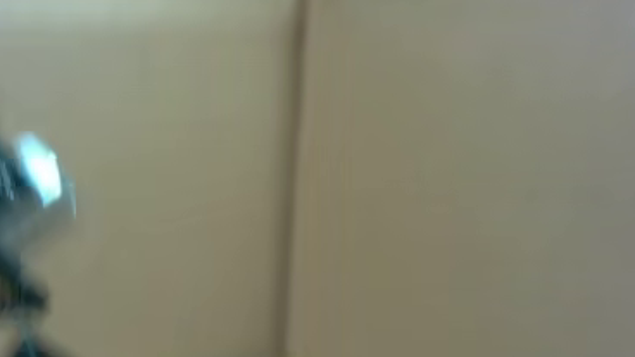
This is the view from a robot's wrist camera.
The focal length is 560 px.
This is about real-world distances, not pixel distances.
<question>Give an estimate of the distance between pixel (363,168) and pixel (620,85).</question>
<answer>Estimated: 378 millimeters.</answer>
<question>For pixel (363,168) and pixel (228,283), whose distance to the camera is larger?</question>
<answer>The farther one is pixel (228,283).</answer>
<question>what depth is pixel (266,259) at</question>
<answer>It's roughly 1117 millimeters from the lens.</answer>
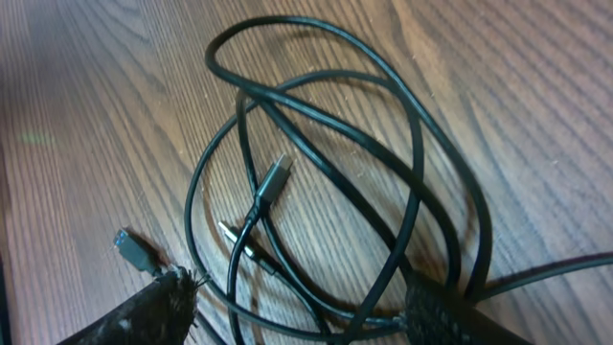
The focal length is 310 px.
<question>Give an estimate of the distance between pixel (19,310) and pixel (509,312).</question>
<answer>Estimated: 343 millimeters.</answer>
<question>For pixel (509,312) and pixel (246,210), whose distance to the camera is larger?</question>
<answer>The farther one is pixel (246,210).</answer>
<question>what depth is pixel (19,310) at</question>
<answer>It's roughly 249 millimeters from the lens.</answer>
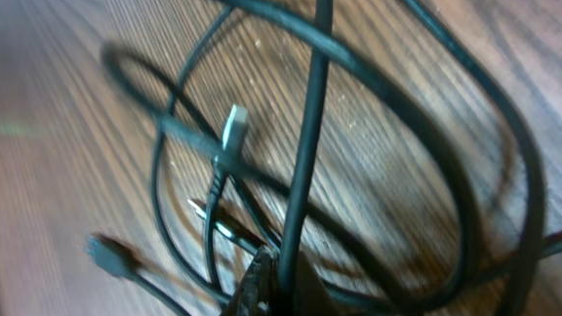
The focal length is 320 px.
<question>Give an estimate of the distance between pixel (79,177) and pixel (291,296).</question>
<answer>Estimated: 203 millimeters.</answer>
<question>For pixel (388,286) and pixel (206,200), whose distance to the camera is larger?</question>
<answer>The farther one is pixel (206,200).</answer>
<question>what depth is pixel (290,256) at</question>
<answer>It's roughly 83 millimeters from the lens.</answer>
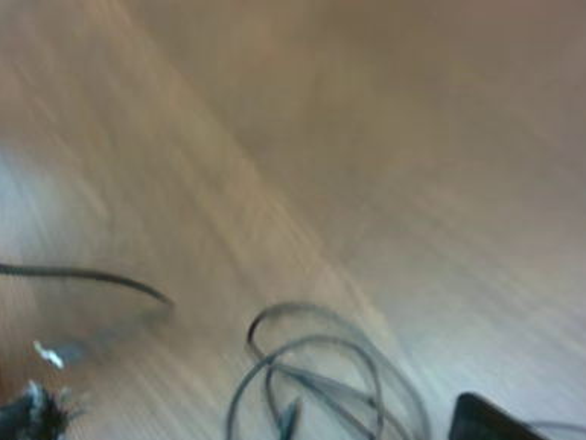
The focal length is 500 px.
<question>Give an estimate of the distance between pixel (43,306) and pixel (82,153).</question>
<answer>Estimated: 197 millimeters.</answer>
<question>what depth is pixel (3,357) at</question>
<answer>It's roughly 516 millimeters from the lens.</answer>
